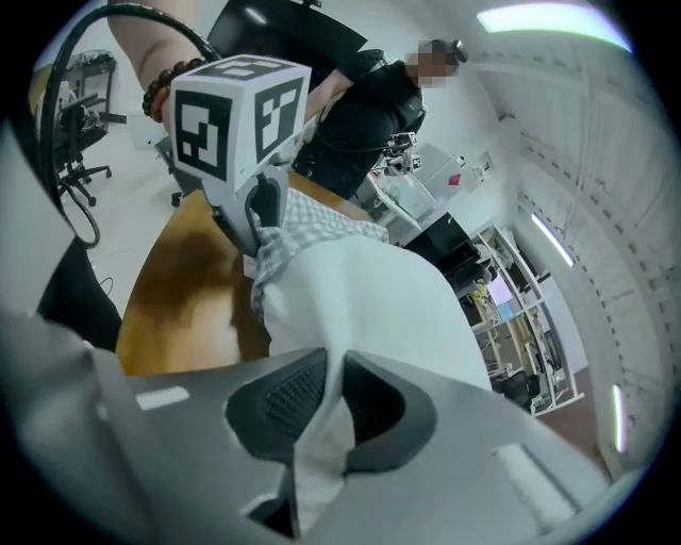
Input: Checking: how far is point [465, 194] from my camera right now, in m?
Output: 2.09 m
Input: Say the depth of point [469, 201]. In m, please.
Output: 2.22 m
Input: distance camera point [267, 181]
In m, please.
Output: 0.18 m
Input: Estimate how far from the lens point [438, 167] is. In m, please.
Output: 1.41 m
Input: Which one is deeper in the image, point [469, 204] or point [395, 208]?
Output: point [469, 204]
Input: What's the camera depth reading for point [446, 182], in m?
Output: 1.54 m
